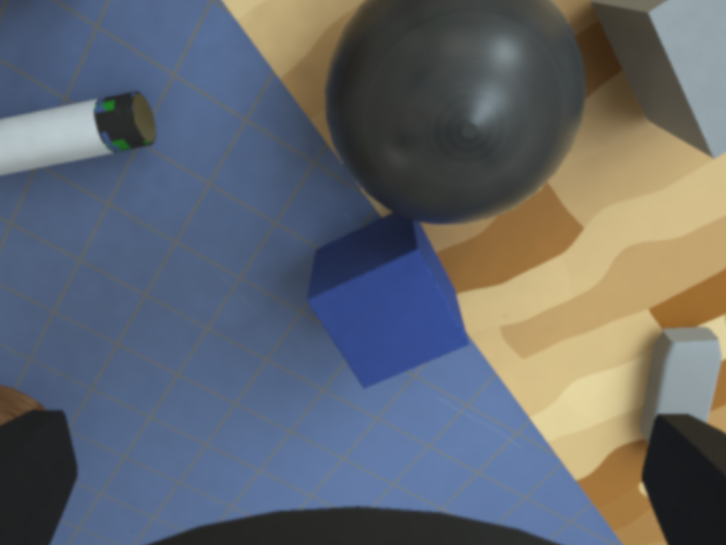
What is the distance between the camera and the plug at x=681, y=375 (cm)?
Roughly 19.6 centimetres.
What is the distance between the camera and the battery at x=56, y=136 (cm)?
Roughly 15.8 centimetres.
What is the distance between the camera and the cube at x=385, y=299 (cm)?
Roughly 15.9 centimetres.
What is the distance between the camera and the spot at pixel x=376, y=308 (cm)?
Roughly 16.0 centimetres.
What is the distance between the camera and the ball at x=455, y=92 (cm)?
Roughly 11.2 centimetres.
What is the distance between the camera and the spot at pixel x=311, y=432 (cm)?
Roughly 22.1 centimetres.
